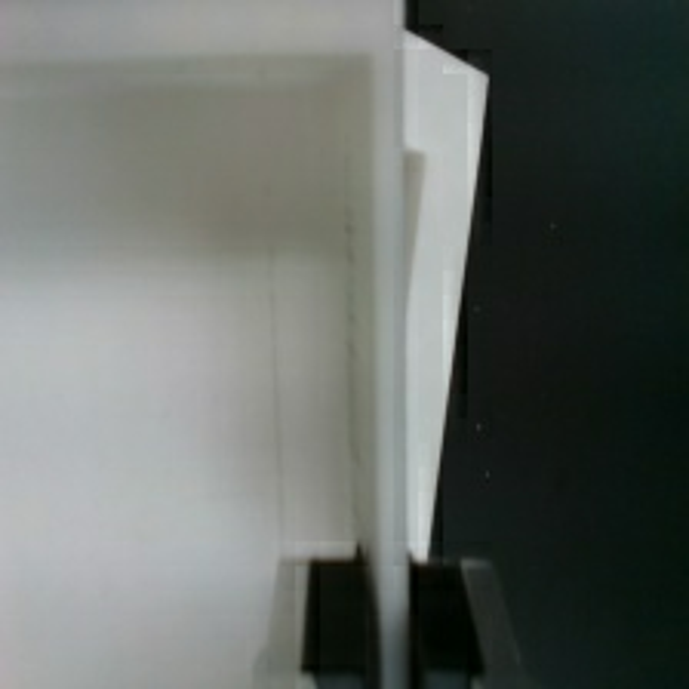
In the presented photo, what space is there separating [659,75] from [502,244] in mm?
89

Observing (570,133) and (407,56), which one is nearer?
(407,56)

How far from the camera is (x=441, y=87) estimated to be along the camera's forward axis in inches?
6.70

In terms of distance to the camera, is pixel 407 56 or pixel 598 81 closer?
pixel 407 56

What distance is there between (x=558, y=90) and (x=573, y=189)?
0.03 metres

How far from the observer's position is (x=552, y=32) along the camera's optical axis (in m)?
0.21

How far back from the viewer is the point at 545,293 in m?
0.22

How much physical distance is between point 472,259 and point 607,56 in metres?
0.08

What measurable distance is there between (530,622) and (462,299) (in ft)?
0.32

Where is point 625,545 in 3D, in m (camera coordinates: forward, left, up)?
(0.246, -0.140, -0.059)

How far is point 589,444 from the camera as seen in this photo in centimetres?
23.5

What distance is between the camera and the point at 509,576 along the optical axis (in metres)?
0.23

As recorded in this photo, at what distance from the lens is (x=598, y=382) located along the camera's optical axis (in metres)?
0.23

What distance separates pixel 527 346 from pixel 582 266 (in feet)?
0.11

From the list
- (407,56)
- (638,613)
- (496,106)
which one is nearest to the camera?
(407,56)

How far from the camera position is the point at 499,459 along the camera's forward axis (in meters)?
0.22

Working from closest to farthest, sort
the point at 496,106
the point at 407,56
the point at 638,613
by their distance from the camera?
the point at 407,56 → the point at 496,106 → the point at 638,613

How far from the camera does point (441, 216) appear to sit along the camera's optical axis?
0.571 feet

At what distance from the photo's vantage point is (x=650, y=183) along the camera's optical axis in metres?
0.23

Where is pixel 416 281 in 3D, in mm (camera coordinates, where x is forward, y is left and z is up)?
(171, -24, 11)

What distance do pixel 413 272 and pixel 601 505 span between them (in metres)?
0.14

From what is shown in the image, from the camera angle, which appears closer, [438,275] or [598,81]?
[438,275]

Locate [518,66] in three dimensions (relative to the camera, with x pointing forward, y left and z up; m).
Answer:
(0.206, -0.071, 0.065)
